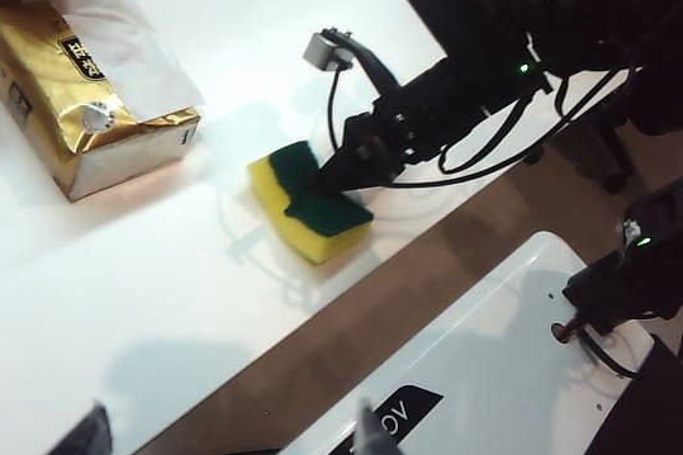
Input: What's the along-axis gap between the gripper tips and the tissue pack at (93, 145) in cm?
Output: About 28.1 cm, forward only.
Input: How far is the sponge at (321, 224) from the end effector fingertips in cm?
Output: Around 37.9 cm, I'd say.
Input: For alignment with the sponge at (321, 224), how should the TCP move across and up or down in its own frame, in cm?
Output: It's 3.3 cm right and 16.9 cm down in the gripper's frame.
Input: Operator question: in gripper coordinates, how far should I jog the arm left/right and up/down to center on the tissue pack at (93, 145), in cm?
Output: Go 12.1 cm left and 7.3 cm down.
